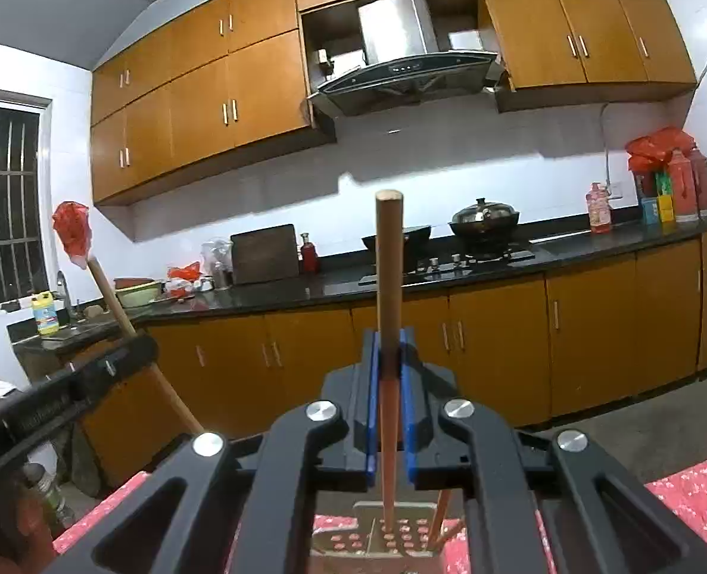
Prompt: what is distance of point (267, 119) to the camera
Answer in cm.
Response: Maybe 155.7 cm.

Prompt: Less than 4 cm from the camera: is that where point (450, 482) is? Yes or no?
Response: no

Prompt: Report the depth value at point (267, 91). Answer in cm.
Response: That's 152.7 cm.

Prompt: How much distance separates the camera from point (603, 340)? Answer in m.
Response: Point (603, 340) sits about 1.223 m away.

